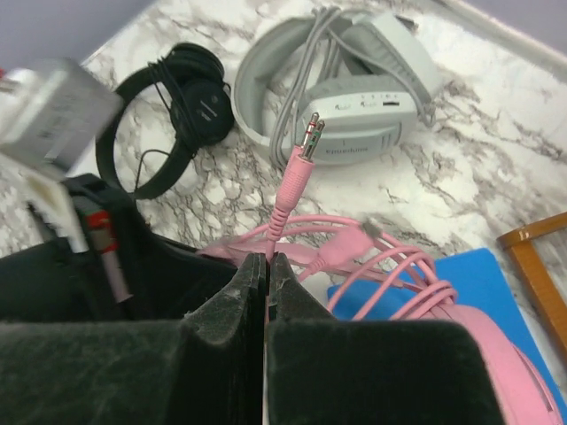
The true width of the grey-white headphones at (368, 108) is 185 mm.
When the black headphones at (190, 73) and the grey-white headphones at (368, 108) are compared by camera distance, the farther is the black headphones.
